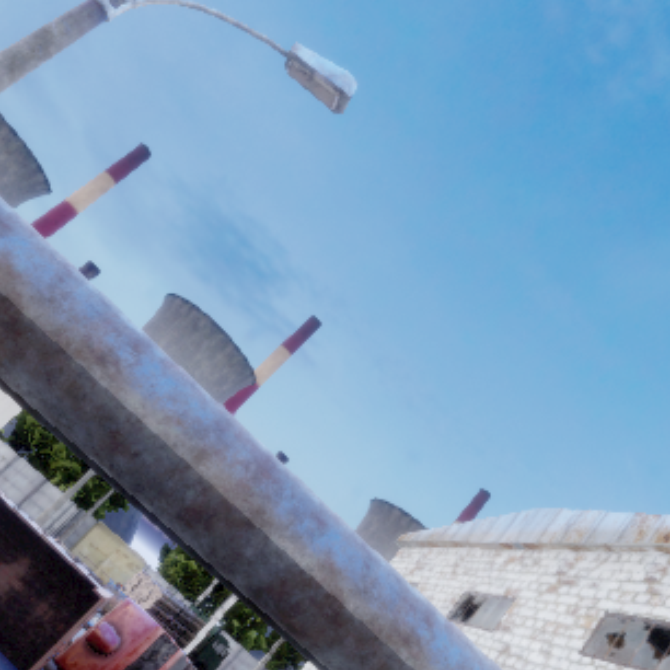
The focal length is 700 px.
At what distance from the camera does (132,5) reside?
8.84 meters

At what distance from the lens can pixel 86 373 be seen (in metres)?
3.12

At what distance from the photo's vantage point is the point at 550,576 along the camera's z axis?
15544mm

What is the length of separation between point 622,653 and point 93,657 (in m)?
15.8

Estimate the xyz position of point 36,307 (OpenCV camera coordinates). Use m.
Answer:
(-1.23, -0.08, 3.14)

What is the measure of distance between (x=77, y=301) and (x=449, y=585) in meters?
18.9

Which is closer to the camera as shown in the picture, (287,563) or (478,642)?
(287,563)

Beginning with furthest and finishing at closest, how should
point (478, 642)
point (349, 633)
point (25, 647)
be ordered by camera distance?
1. point (25, 647)
2. point (478, 642)
3. point (349, 633)

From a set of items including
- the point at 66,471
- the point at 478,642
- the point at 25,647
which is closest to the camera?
the point at 478,642

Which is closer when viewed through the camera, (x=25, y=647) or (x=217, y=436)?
(x=217, y=436)

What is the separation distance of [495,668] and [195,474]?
182cm

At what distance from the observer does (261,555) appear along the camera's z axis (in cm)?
310

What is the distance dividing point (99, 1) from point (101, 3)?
1.1 inches

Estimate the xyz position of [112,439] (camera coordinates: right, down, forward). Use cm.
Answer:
(-94, 48, 312)

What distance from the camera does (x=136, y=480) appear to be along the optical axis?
10.4ft

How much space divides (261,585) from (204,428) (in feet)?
2.51

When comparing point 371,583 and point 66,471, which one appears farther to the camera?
point 66,471

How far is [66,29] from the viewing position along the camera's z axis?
8.45 m

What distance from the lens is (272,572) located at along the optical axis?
122 inches

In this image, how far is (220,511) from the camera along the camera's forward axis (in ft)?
10.2

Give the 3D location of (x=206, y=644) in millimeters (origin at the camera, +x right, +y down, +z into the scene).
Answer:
(-8349, 20692, 44825)

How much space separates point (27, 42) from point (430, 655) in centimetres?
769

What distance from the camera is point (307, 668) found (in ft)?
78.3
